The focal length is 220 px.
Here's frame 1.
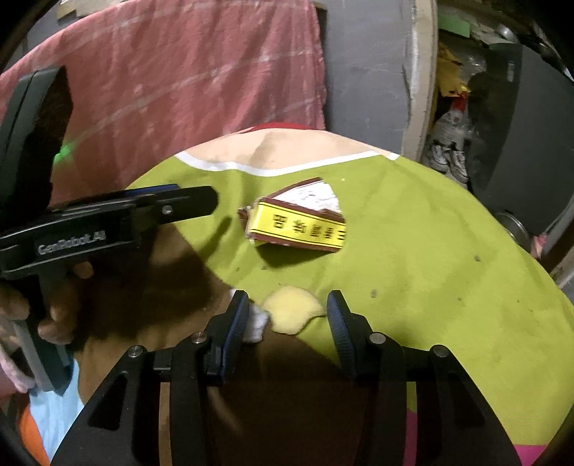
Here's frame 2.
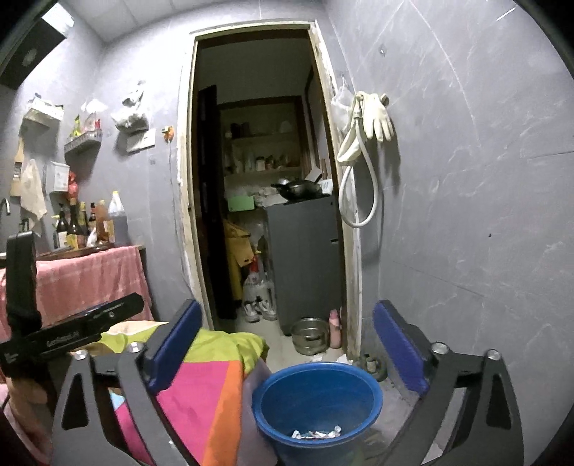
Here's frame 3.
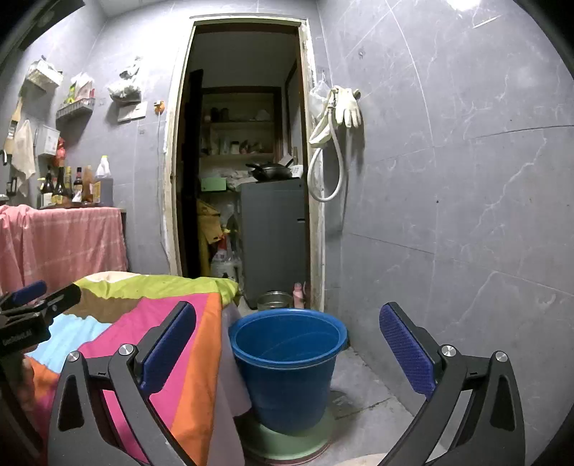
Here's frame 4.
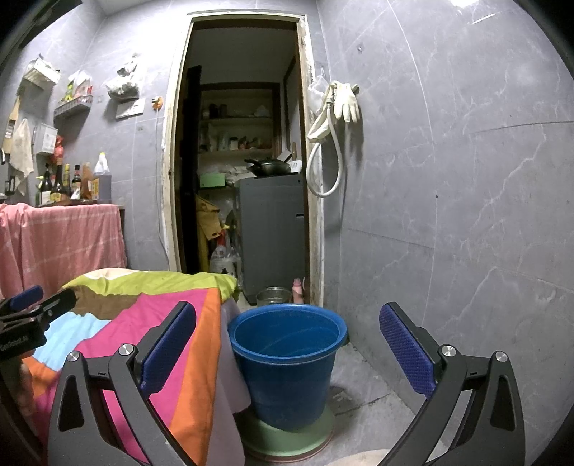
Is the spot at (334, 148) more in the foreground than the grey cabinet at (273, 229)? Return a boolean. True
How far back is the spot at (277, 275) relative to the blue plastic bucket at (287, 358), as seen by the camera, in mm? 1104 millimeters, approximately.
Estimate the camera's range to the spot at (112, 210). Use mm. Depth: 718 millimeters.
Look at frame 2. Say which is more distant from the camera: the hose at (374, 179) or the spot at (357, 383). the hose at (374, 179)
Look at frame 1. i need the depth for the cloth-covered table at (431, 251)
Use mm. Close to 124 millimeters.
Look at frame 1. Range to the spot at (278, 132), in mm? The spot at (278, 132) sits about 194 millimeters away.
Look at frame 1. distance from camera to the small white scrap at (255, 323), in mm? 111 millimeters or so.
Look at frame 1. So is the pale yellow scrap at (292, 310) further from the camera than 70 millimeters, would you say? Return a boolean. True
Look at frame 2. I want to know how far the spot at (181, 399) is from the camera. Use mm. The depth is 268 millimeters.
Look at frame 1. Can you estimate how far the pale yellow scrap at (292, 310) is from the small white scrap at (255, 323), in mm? Close to 21 millimeters.
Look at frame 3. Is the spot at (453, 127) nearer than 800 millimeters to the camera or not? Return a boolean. True
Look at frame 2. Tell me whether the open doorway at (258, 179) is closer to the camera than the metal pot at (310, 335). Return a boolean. False
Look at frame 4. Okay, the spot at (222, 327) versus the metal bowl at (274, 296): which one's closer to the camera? The spot at (222, 327) is closer.
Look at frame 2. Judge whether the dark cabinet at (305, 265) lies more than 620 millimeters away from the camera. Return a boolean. True
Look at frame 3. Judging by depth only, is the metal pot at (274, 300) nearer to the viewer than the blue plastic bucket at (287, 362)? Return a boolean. False
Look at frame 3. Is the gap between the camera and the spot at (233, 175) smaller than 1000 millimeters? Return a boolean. False
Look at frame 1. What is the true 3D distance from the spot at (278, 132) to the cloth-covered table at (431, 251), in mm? ~167 millimeters
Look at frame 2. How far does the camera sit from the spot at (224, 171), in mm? Depth: 2097 millimeters.
